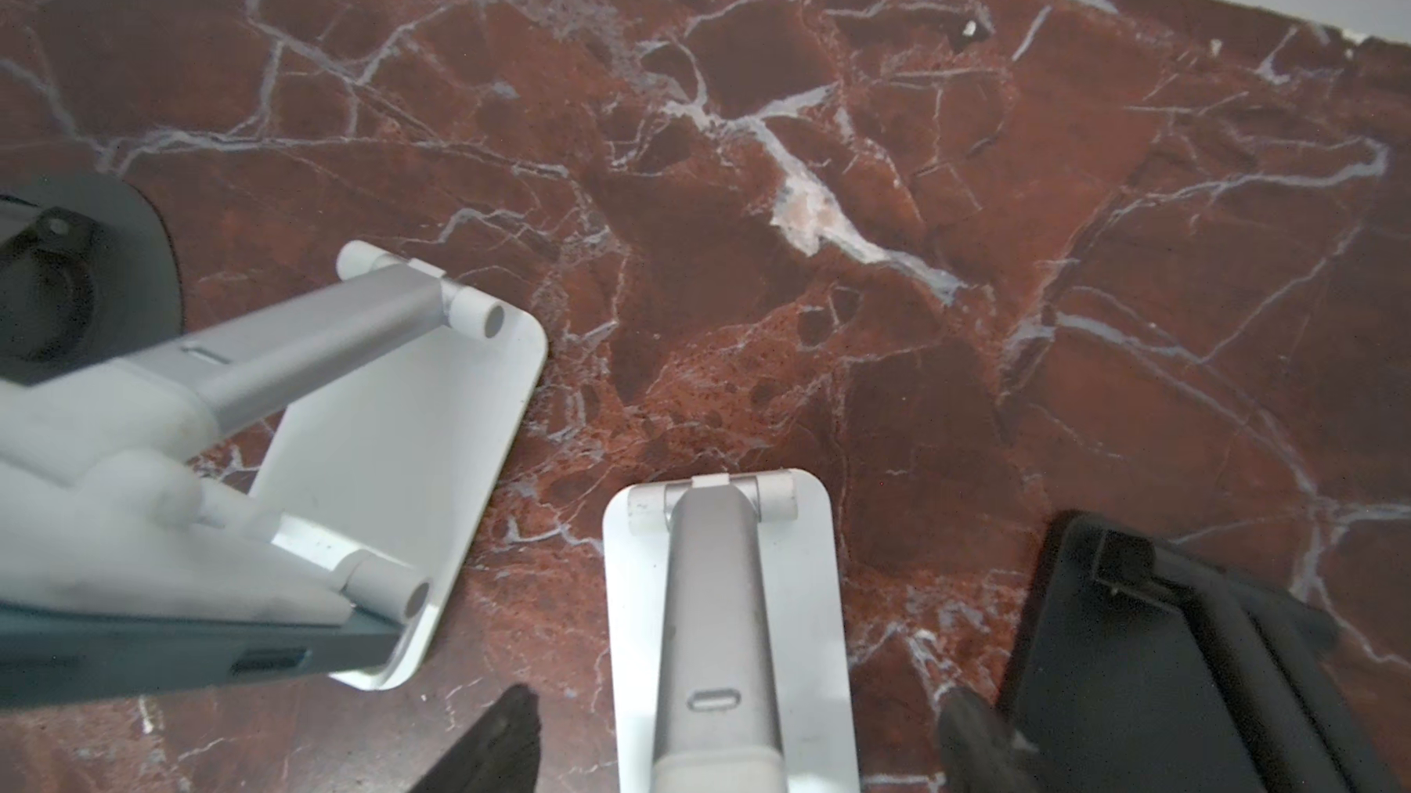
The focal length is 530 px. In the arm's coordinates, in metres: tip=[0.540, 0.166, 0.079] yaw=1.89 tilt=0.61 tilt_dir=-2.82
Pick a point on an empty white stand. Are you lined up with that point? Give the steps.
Empty white stand: at (734, 585)
Spot straight below the gripper: (738, 710)
Error right in the picture ~ -0.002 m
Error up in the picture ~ 0.017 m
Picture right, in the arm's axes = (cos(yaw), sin(yaw)) = (cos(1.89), sin(1.89)) = (-0.314, 0.949)
Picture up, in the arm's axes = (-sin(yaw), cos(yaw)) = (-0.949, -0.314)
Move = error right * picture right + error up * picture up = -0.002 * (-0.314, 0.949) + 0.017 * (-0.949, -0.314) = (-0.016, -0.007) m
Target = tip + move = (0.540, 0.166) + (-0.016, -0.007) = (0.524, 0.159) m
Distance to move = sqrt((-0.016)**2 + (-0.007)**2) = 0.017 m
Lined up (within 0.02 m)? 0.017 < 0.02, so yes
